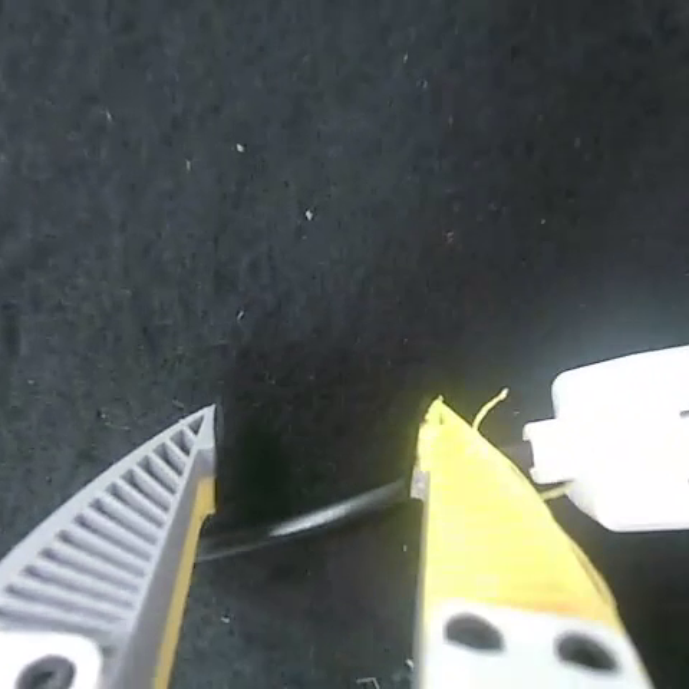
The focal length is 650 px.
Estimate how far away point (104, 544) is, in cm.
9.0
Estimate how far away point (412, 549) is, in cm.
13.4
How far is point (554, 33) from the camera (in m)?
0.14
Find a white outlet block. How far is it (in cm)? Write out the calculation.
Location: (663, 432)
Edges: (638, 353), (662, 529)
Apparent size = sqrt((662 - 638)**2 + (529 - 353)**2) = 178 px
Physical size ~ 3.1 cm
Distance = focal length * physical size / apparent size = 650 * 3.1 / 178 = 11.3 cm
